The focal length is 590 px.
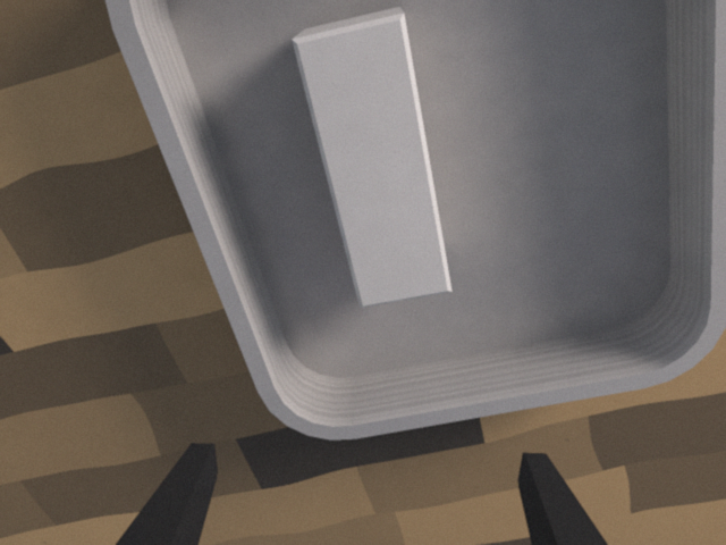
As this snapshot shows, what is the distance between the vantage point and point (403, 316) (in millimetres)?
225

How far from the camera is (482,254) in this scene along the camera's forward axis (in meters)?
0.213

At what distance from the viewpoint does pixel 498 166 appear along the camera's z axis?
0.652ft

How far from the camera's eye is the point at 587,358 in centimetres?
21.4

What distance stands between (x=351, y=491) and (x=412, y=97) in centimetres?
18.6

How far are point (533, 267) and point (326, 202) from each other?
78 millimetres

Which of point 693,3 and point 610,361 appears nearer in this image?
point 693,3

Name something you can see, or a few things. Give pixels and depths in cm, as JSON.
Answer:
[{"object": "block", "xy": [374, 154], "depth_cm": 16.3}, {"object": "tray", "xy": [524, 190], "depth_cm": 20.2}]

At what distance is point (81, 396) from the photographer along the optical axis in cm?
25.0

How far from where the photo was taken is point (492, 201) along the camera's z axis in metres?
0.204

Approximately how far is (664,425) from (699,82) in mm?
148

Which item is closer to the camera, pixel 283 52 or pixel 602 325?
pixel 283 52

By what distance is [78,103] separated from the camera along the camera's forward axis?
0.641 feet

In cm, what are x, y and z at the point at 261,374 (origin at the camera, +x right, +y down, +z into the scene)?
(-3.5, 3.5, 20.3)

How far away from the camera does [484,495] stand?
270 mm

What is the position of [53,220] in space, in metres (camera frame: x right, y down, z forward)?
(-0.111, -0.019, 0.214)

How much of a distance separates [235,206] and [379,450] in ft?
0.411

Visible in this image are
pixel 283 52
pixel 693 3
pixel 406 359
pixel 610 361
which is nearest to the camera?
pixel 693 3
